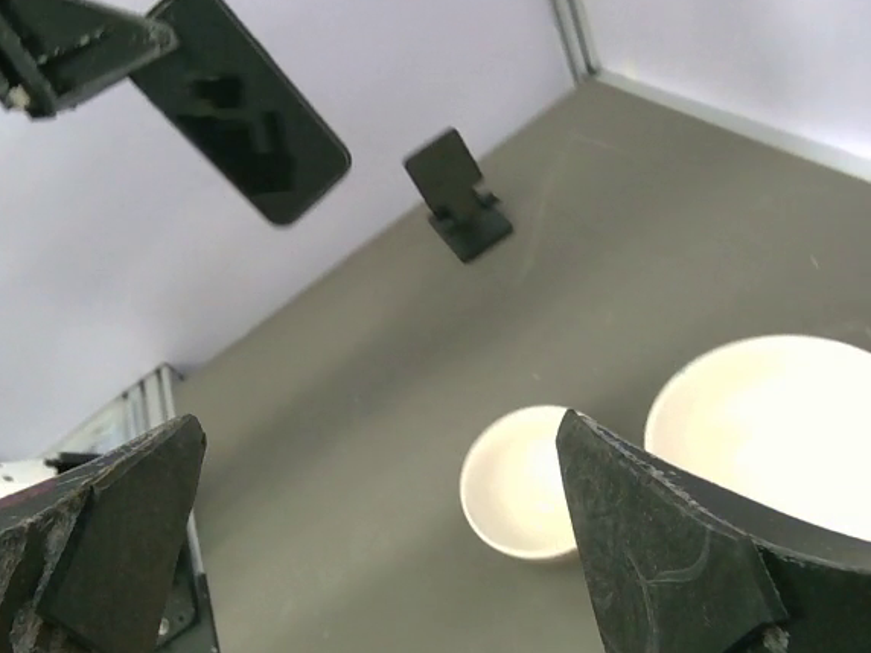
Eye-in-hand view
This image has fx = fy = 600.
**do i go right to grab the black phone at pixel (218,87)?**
no

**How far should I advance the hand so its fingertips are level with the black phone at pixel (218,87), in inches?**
roughly 11.5 in

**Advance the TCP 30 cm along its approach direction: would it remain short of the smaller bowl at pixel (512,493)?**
no

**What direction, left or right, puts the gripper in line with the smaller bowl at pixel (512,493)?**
right

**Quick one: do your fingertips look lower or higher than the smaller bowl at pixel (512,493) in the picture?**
higher

